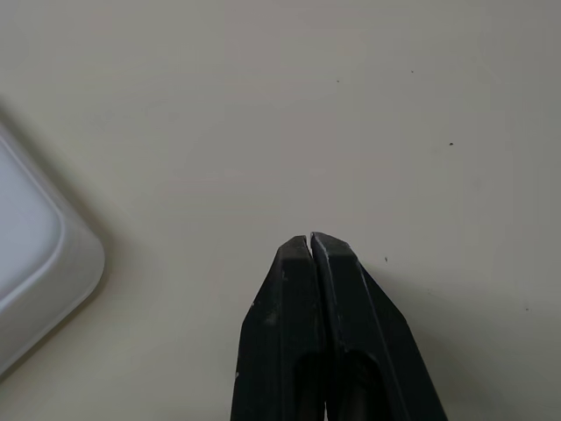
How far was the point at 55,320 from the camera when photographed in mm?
121

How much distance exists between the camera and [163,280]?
0.412 feet

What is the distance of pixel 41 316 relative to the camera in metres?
0.121

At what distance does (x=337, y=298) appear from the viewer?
67mm

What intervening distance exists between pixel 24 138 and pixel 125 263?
102 mm

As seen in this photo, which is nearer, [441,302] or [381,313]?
[381,313]

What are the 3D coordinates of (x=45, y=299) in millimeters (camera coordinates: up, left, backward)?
(-32, 83, -123)

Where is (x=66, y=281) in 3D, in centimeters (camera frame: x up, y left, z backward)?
(-2.6, 7.7, -12.6)

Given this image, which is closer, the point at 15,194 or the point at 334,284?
the point at 334,284

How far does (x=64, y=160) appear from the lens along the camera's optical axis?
0.163 m

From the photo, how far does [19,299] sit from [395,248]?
130 millimetres

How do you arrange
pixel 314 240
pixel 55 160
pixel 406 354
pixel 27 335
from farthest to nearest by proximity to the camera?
pixel 55 160
pixel 27 335
pixel 314 240
pixel 406 354

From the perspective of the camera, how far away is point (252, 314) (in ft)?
0.217

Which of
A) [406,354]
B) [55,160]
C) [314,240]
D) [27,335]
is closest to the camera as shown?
[406,354]

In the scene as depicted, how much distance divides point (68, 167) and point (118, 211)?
4.1 centimetres

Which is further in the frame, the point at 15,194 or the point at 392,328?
the point at 15,194

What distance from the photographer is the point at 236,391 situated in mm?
55

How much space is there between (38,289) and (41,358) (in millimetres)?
23

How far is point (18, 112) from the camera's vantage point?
0.614ft

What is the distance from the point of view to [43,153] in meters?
0.168

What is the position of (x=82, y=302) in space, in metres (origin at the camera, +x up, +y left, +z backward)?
(-0.033, 0.070, -0.124)

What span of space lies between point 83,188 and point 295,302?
0.415 ft
